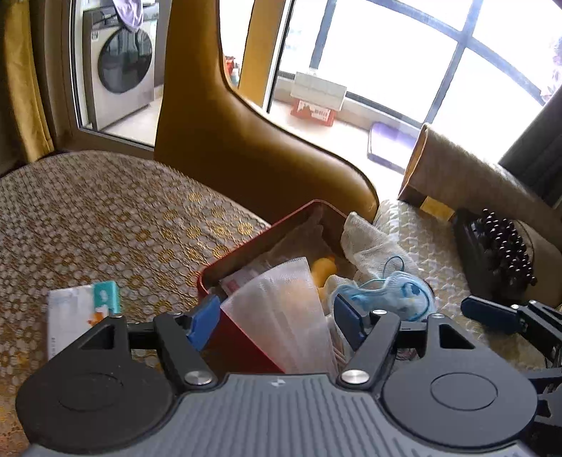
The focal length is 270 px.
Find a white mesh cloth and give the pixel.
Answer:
(280, 311)

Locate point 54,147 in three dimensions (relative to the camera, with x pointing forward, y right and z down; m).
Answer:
(1.058, -1.284, -0.472)

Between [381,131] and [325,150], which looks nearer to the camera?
[325,150]

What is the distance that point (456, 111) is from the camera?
1768 millimetres

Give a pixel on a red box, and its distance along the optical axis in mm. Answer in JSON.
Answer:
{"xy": [244, 247], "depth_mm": 249}

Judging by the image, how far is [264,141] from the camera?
591mm

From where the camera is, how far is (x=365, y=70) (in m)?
1.870

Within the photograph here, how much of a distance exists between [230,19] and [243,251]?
2515 millimetres

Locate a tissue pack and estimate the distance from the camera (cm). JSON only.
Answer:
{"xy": [80, 311], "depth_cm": 19.0}

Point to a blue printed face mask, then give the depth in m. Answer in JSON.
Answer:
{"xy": [387, 293], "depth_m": 0.193}

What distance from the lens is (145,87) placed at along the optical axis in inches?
61.94

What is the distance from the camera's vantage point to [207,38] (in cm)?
49.1

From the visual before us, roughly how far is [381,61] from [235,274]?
224.4 cm

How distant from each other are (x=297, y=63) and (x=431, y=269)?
7.084 feet

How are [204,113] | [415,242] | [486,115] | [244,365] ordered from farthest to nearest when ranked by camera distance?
1. [486,115]
2. [204,113]
3. [415,242]
4. [244,365]

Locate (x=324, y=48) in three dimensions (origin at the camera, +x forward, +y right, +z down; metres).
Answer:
(1.837, 0.369, -1.502)

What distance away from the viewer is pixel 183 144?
25.12 inches

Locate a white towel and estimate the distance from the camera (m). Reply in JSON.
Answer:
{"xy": [373, 240], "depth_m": 0.257}

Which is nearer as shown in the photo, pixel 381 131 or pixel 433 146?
pixel 433 146

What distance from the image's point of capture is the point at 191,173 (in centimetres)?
67.0

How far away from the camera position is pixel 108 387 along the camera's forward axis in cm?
4.6

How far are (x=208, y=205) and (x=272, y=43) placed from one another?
1.948 ft
